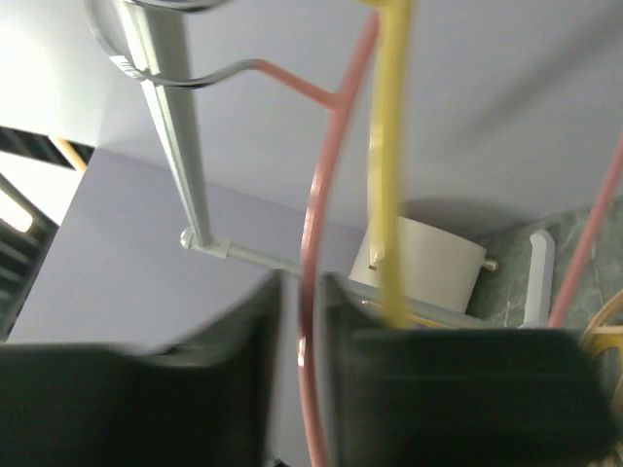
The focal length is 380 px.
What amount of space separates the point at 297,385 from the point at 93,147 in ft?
2.425

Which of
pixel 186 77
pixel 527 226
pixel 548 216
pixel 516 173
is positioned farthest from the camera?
pixel 527 226

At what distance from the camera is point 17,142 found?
258.6cm

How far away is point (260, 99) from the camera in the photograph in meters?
0.572

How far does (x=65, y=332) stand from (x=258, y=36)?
716 millimetres

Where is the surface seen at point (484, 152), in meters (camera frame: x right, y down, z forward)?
(0.240, -0.114, 0.552)

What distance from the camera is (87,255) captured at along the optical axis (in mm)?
830

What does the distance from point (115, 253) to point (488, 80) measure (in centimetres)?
79.6

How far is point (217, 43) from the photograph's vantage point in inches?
18.93

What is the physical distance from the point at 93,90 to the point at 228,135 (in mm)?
244

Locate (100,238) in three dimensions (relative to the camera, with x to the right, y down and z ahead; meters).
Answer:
(-0.484, 0.018, 0.844)

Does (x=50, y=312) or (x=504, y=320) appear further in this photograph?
(x=50, y=312)

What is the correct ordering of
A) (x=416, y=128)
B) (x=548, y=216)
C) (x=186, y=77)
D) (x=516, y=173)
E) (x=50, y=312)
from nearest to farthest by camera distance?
1. (x=186, y=77)
2. (x=416, y=128)
3. (x=516, y=173)
4. (x=548, y=216)
5. (x=50, y=312)

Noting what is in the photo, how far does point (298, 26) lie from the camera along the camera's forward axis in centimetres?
42.4

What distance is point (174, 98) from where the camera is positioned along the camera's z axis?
0.525 feet

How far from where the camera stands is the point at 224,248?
486 millimetres

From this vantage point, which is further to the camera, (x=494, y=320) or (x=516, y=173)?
(x=494, y=320)

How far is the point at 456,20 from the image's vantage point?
364mm

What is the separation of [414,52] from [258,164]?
43.7 centimetres

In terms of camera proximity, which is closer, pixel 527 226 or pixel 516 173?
pixel 516 173

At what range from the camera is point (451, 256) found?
0.696 metres

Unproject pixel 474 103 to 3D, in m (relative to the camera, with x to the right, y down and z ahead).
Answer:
(0.190, -0.155, 0.463)

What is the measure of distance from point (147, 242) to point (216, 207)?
17.5cm
